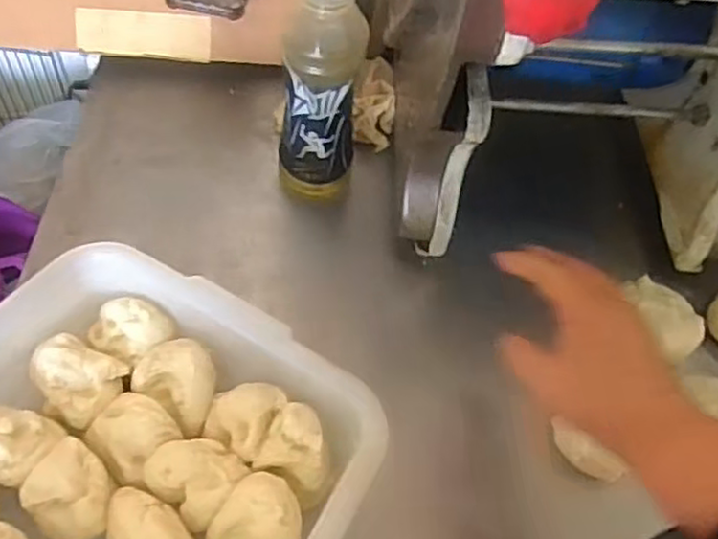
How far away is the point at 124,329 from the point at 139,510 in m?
0.131

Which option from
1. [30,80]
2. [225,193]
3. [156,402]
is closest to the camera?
[156,402]

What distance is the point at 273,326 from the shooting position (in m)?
0.464

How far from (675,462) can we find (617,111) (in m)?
0.322

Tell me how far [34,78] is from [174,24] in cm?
56.1

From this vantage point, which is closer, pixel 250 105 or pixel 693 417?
pixel 693 417

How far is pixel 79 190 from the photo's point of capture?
2.111 ft

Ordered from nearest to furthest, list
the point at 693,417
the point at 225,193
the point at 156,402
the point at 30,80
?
the point at 693,417
the point at 156,402
the point at 225,193
the point at 30,80

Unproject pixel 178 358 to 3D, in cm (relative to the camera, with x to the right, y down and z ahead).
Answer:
(-13.1, 6.4, 49.7)

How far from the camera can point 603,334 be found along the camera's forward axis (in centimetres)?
38.9

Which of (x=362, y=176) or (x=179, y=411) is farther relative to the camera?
(x=362, y=176)

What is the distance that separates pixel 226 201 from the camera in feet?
2.152

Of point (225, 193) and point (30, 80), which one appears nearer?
point (225, 193)

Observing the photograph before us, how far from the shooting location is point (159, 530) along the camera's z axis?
42.6 centimetres

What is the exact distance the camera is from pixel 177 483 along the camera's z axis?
0.450 meters

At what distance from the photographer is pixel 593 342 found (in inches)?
15.31

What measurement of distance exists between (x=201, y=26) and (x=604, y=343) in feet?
1.715

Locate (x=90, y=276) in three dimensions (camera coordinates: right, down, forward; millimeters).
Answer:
(-198, 5, 499)

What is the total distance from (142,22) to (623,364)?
56.6 centimetres

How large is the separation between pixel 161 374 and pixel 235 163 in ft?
0.855

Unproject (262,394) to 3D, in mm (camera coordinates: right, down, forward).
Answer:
(-67, 86, 481)

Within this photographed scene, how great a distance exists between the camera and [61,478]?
444 mm

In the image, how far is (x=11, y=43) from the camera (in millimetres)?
689
